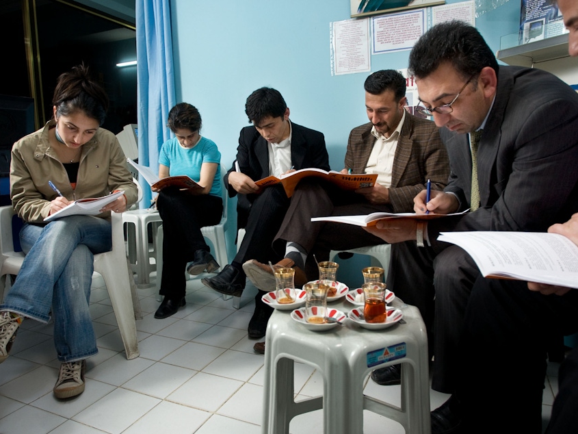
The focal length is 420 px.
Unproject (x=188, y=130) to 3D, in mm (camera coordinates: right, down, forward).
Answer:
(-575, -496, 2398)

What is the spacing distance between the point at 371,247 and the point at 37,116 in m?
3.43

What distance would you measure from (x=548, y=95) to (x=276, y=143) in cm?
138

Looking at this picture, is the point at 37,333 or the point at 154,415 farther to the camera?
the point at 37,333

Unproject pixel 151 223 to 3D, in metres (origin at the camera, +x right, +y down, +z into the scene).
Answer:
(-1.26, 0.06, 3.86)

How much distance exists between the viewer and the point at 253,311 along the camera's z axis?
2245mm

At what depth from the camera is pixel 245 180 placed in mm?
2007

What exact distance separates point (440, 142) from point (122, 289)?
4.98 feet

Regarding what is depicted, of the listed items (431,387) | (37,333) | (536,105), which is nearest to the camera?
(536,105)

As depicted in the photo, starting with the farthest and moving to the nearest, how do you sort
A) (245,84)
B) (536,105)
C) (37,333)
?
(245,84) > (37,333) > (536,105)

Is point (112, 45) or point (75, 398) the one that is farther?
point (112, 45)

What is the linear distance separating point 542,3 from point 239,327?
202 centimetres

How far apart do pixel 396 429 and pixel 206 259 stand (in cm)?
118

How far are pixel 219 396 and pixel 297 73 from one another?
6.11ft

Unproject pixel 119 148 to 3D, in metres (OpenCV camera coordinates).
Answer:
(-0.81, -0.33, 2.01)

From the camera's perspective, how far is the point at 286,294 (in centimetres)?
116

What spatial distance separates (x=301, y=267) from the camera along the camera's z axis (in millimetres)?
1627

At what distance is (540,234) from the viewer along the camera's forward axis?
89 centimetres

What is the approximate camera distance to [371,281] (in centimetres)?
109

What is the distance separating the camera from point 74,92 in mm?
1691

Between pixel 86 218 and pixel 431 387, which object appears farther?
pixel 86 218

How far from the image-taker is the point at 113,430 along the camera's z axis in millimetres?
1258

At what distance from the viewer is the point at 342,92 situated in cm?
243
